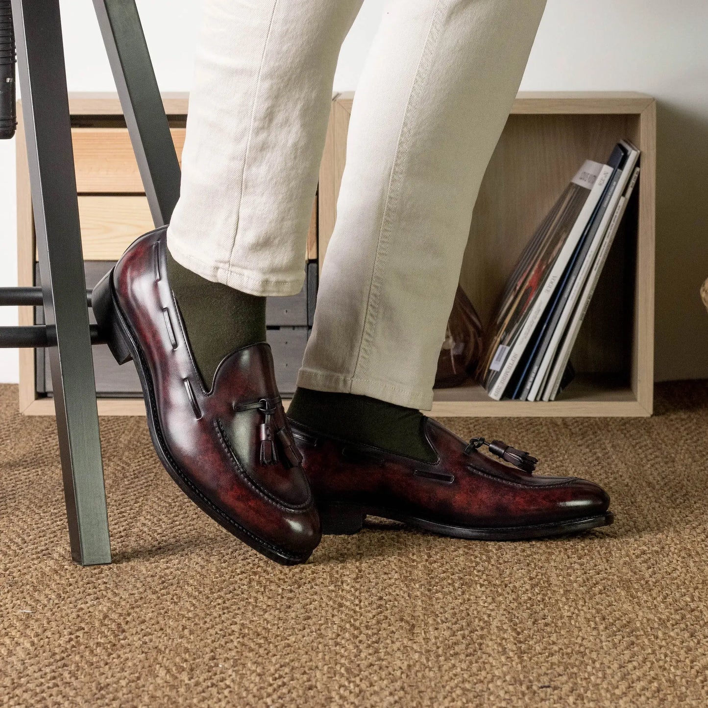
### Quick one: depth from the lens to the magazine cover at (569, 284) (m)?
Close to 1.414 m.

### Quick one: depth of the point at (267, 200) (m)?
Close to 0.842 m.

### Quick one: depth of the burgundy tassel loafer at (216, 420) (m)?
Close to 0.876 m.

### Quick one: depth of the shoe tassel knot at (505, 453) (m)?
Close to 0.958 m.

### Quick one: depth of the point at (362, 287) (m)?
Close to 0.955 m.

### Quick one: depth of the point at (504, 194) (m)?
Close to 1.620 m.

